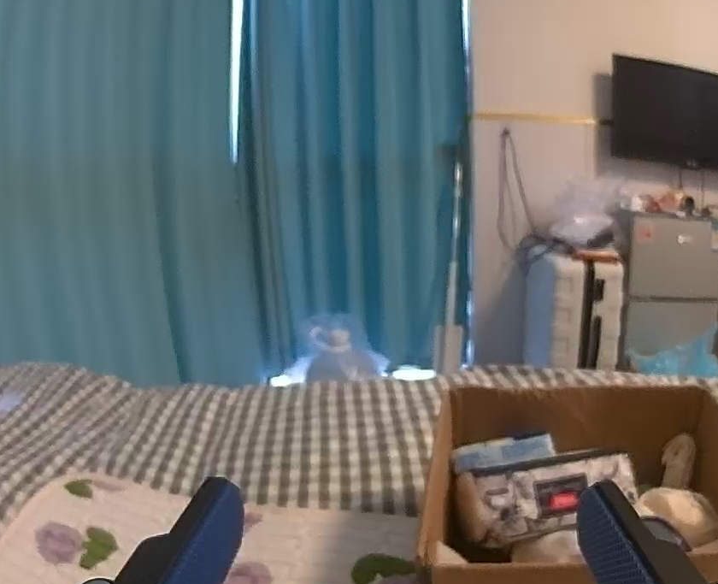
<question>How far is pixel (649,131) from where the picture was taken? Reply in plain English.</question>
<answer>That's 1.81m.</answer>
<question>What's the distance to pixel (192,130) from the camera position? Reply in plain English.</question>
<answer>1.62m from the camera.</answer>
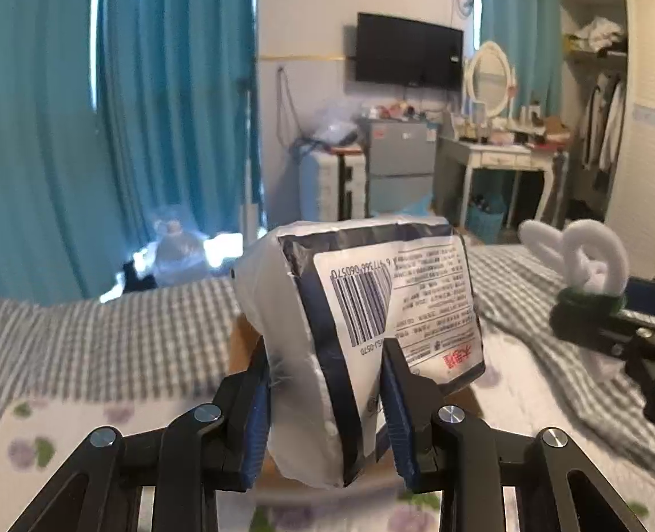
<question>How far is pixel (332,213) from where the picture was taken? Reply in plain English.</question>
<answer>That's 1.79m.</answer>
<question>What's the distance to pixel (178,126) from the camera position? Reply in plain English.</question>
<answer>1.79m from the camera.</answer>
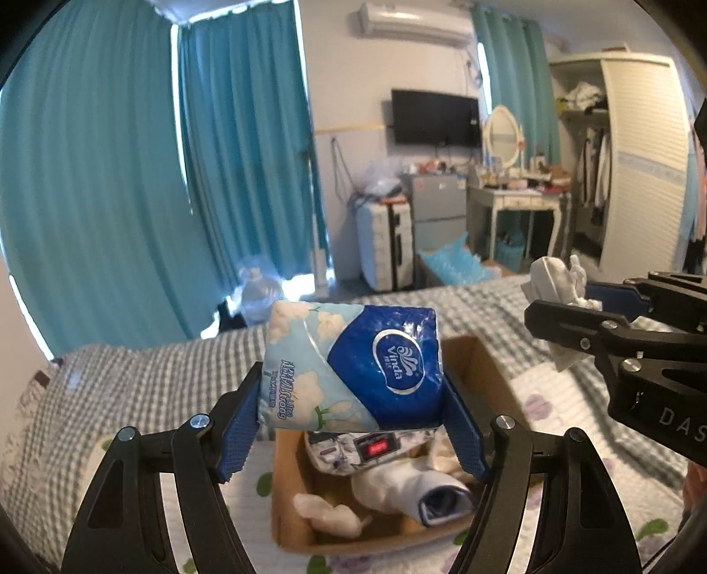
<question>How far is pixel (477,417) from where the picture was taken? Reply in plain English.</question>
<answer>That's 0.07m.</answer>
<question>What's the distance to pixel (140,255) from the camera position? Reply in plain English.</question>
<answer>1.00m from the camera.</answer>
